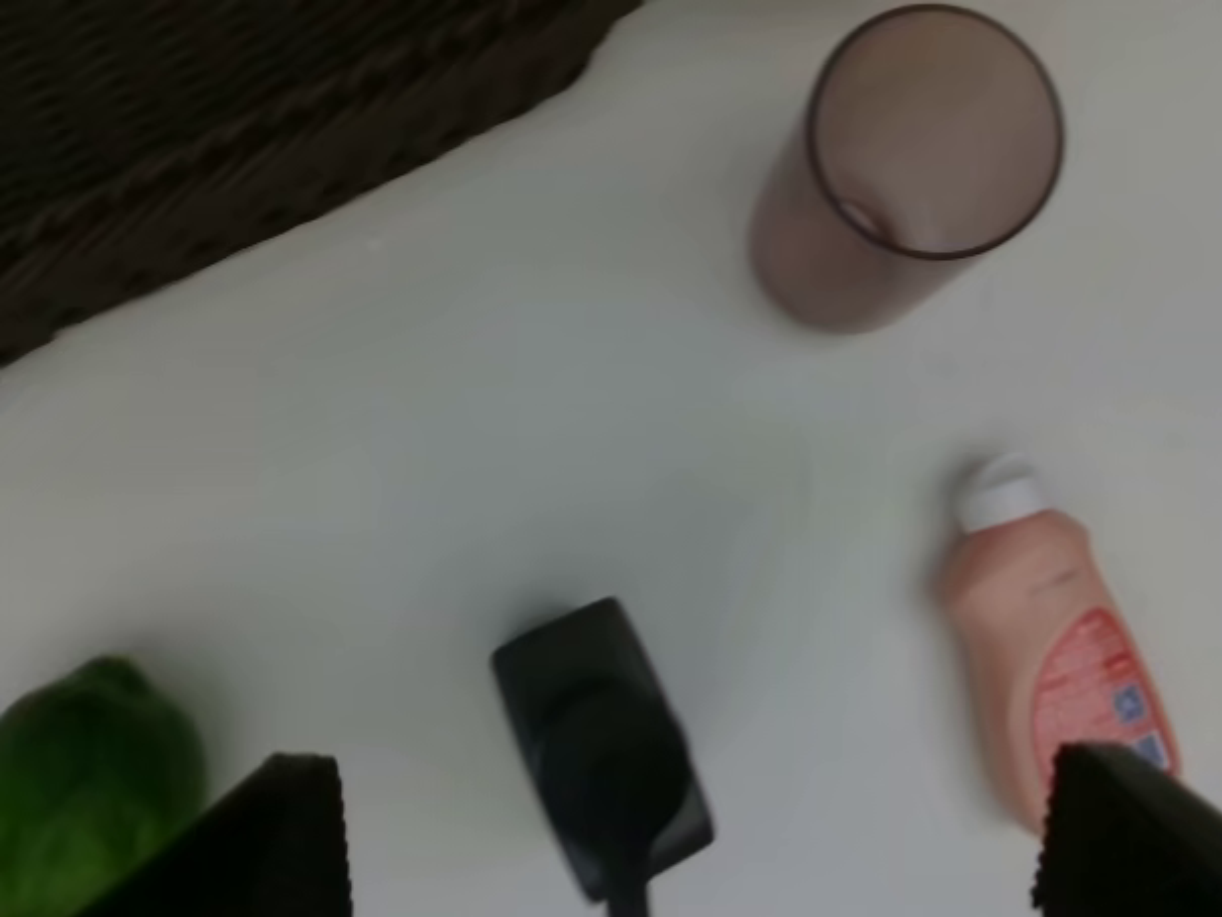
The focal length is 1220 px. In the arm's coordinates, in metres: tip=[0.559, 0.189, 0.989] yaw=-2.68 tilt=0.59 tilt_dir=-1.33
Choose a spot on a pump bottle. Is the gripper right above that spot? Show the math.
Pump bottle: pixel (602, 758)
Spot straight below the gripper: (584, 750)
Error right in the picture ≈ 0.004 m
Error up in the picture ≈ -0.002 m
Picture right, in the arm's axes = (cos(yaw), sin(yaw)) = (cos(-2.68), sin(-2.68)) = (-0.895, -0.445)
Picture up, in the arm's axes = (-sin(yaw), cos(yaw)) = (0.445, -0.895)
Move = error right × picture right + error up × picture up = 0.004 × (-0.895, -0.445) + (-0.002) × (0.445, -0.895) = (-0.004, 0.000) m
Goal = tip + move = (0.559, 0.189) + (-0.004, 0.000) = (0.555, 0.189) m
Length of the move = √((-0.004)² + 0.000²) = 0.004 m
Lined up (within 0.02 m)? 0.004 < 0.02, so yes
